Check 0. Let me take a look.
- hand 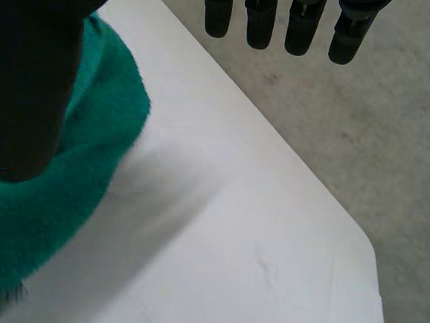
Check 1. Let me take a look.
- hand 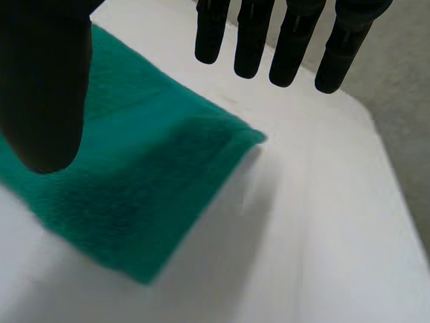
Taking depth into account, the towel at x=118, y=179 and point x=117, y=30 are 23.7 cm apart.
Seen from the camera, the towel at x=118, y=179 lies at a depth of 18.1 cm.
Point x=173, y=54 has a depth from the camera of 35.8 cm.
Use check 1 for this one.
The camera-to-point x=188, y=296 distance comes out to 14.7 cm.
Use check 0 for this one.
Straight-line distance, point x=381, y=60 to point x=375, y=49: 2.5 cm.
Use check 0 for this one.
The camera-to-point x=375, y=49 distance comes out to 56.9 cm.
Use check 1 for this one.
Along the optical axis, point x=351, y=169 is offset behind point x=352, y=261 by 12.0 cm.
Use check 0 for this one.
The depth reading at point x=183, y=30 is 68.5 cm.
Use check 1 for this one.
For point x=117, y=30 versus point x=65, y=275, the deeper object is point x=117, y=30.
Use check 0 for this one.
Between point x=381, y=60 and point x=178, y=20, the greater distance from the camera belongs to point x=178, y=20.
